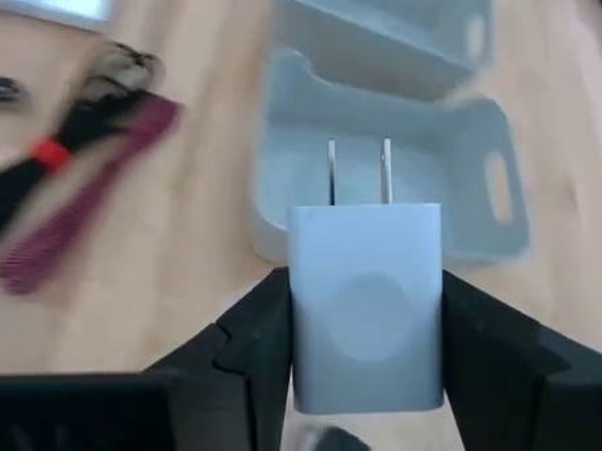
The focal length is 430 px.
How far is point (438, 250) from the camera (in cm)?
9.0
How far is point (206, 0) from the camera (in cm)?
38.6
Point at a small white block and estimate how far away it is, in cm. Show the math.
Location: (366, 303)
Endpoints: (364, 205), (367, 413)
Size in pixels = sqrt((367 - 364)**2 + (413 - 205)**2) = 208 px
True size ~ 4.2 cm
Depth = focal length * true size / size in pixels = 430 * 4.2 / 208 = 8.7 cm
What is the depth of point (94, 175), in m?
0.299
